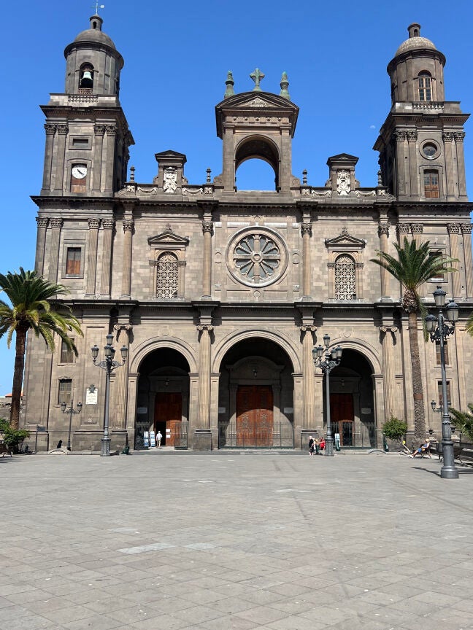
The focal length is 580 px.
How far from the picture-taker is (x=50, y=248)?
119ft

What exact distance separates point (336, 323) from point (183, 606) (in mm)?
31071

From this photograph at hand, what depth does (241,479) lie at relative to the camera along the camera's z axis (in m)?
18.8

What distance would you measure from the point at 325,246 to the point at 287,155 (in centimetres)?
663

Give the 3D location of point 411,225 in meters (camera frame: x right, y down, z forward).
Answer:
(11.32, -5.80, 36.98)

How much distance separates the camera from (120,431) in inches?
1343

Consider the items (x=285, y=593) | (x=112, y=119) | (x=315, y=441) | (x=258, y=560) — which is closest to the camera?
(x=285, y=593)

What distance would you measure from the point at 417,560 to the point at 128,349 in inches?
1141

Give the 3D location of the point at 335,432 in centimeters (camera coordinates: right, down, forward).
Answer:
(641, 762, 3732)

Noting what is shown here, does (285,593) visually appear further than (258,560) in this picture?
No

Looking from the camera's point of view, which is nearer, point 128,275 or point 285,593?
point 285,593

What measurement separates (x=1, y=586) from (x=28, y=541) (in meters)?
2.56

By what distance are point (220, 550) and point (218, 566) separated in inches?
34.4

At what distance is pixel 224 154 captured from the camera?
38211 mm

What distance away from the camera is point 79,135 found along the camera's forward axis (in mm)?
38000

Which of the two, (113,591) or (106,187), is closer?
(113,591)

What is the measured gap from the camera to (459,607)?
601 cm

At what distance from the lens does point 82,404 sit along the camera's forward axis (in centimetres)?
3411

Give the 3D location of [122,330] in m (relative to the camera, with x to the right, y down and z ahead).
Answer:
(-6.96, 0.95, 35.60)

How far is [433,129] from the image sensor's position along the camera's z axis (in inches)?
1503

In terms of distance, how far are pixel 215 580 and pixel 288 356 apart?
30.1 metres

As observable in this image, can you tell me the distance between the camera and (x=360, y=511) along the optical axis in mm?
12164

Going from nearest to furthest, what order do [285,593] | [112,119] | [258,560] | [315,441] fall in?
[285,593], [258,560], [315,441], [112,119]
